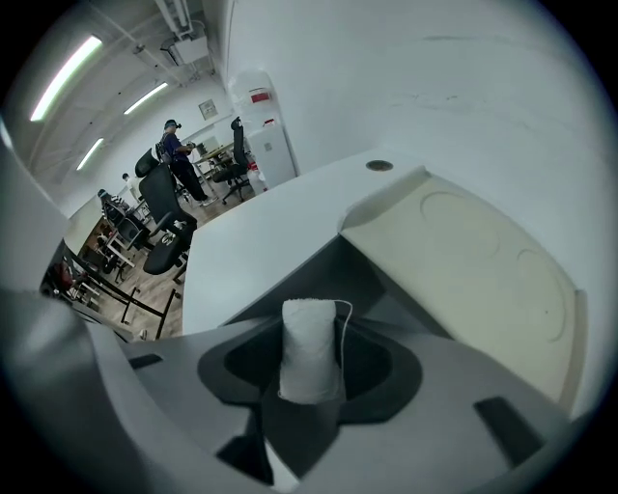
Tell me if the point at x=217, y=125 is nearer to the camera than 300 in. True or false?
true
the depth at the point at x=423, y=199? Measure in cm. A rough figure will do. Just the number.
11
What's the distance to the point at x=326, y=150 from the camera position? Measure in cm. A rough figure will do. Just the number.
65
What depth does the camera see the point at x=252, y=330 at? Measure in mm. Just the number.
72
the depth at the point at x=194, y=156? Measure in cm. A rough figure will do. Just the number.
217
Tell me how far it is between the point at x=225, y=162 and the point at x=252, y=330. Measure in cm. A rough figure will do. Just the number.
260
